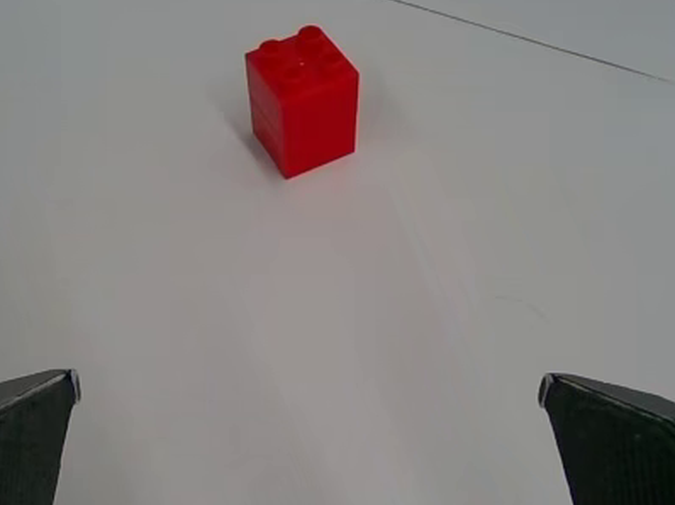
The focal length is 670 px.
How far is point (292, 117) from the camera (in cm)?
24.4
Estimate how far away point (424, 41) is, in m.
0.305
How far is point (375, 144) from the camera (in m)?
0.276
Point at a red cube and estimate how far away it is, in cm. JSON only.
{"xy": [302, 83], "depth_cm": 24.0}
